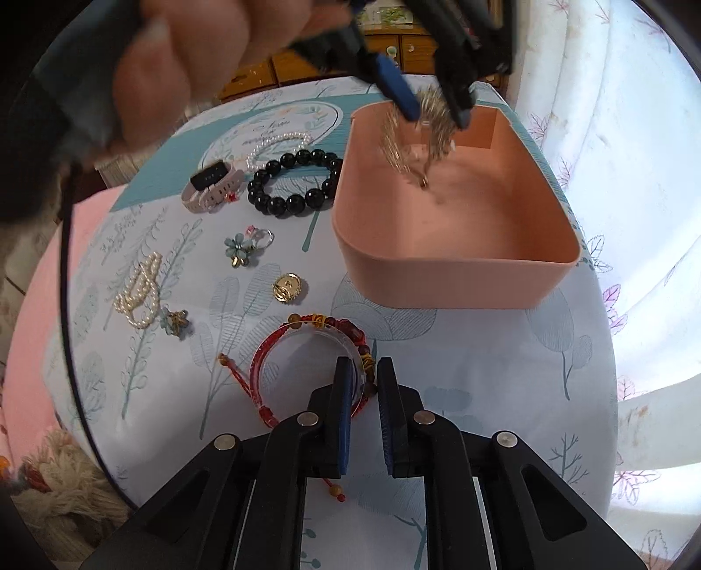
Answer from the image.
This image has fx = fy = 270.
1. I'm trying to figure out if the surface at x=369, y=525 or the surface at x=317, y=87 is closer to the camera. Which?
surface at x=369, y=525
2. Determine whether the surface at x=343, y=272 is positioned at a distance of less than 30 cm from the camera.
yes
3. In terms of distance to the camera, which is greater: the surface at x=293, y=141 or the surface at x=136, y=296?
surface at x=293, y=141
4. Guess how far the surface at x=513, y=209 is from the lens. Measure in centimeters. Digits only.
17.4
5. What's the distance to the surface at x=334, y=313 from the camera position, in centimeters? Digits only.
15.5
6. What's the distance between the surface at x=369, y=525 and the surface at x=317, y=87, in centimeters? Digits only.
57.3
